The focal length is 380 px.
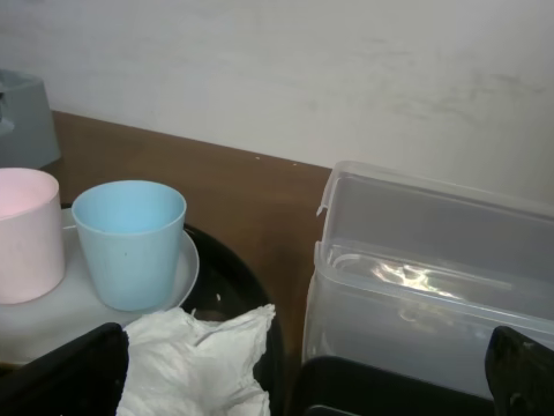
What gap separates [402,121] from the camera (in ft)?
1.837

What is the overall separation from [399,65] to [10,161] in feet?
1.683

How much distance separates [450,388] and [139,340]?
198 millimetres

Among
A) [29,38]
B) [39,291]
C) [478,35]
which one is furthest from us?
[29,38]

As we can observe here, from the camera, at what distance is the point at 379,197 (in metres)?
0.385

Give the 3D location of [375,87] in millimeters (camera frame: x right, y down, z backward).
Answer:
(147, -179, -545)

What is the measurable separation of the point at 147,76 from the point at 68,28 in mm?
138

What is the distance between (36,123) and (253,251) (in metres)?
0.322

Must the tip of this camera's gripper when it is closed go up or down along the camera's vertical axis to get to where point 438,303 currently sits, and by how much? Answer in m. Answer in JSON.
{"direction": "down", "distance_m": 0.021}

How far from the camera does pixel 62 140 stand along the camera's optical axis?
1.924 ft

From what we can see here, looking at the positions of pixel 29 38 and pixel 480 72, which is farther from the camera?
pixel 29 38

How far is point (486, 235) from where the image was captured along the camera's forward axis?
38.1 cm

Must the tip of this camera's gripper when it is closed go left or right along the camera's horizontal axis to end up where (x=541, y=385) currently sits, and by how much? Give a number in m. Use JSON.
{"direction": "right", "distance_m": 0.045}

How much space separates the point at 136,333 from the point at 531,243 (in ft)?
1.245

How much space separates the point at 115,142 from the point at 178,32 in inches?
7.63

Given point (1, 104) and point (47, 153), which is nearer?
point (1, 104)

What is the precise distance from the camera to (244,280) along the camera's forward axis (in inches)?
13.46

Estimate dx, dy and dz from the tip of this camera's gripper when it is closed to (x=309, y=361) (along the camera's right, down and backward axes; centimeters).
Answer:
(1.4, 6.4, -14.5)

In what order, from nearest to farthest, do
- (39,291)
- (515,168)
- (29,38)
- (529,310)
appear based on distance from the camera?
(39,291) → (529,310) → (515,168) → (29,38)

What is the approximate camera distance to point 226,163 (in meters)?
0.588

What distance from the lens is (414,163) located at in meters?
0.586

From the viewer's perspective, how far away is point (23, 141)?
47.1 centimetres

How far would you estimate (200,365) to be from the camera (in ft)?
0.726

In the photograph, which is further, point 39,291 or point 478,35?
point 478,35

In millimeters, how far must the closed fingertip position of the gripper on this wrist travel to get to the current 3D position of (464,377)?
207

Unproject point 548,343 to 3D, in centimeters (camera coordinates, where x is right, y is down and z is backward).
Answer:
(16.1, 8.0, -20.8)

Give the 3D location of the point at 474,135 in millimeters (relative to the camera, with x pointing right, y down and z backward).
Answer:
(300, -109, -544)
